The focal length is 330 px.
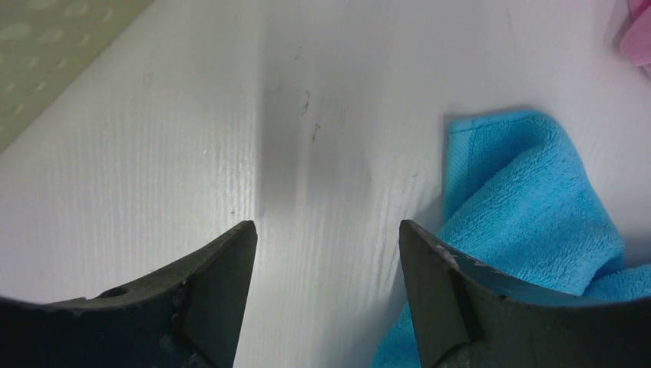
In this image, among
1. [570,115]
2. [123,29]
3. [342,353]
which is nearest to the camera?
[123,29]

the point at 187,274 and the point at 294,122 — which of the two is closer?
the point at 187,274

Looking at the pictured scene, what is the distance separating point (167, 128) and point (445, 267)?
0.153 m

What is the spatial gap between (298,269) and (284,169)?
0.203ft

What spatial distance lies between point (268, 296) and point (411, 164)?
0.117m

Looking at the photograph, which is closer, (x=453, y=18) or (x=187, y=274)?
(x=187, y=274)

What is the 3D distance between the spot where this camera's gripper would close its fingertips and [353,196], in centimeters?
4.3

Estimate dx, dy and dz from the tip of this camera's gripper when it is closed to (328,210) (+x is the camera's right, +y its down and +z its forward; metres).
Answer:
(0.000, -0.004, 0.040)

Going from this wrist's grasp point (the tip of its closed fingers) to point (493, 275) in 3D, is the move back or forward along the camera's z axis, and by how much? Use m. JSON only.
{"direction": "back", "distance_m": 0.065}

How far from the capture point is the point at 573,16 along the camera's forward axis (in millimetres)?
165

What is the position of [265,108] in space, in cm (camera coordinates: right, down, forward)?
(-3.4, -4.0, 17.2)

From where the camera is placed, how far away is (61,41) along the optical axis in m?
0.129

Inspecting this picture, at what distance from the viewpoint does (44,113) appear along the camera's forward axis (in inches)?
6.66

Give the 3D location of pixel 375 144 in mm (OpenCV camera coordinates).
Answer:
(24, -22, 179)

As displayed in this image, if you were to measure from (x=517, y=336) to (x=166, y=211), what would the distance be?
7.11 inches

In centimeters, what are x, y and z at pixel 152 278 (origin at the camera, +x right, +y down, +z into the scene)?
(-4.5, 2.4, 8.3)

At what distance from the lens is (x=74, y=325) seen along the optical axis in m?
0.045

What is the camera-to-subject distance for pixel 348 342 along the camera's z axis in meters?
0.215

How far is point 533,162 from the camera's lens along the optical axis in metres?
0.171

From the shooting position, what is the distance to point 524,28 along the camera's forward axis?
165mm

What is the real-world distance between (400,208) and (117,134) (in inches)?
6.24

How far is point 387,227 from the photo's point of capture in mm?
193

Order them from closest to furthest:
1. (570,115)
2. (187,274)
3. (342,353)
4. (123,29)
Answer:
(187,274), (123,29), (570,115), (342,353)

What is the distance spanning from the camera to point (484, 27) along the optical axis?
0.165 meters

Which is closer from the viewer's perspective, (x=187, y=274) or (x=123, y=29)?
(x=187, y=274)

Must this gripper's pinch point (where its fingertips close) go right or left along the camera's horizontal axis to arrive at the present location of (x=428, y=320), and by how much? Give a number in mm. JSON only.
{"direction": "right", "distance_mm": 33}
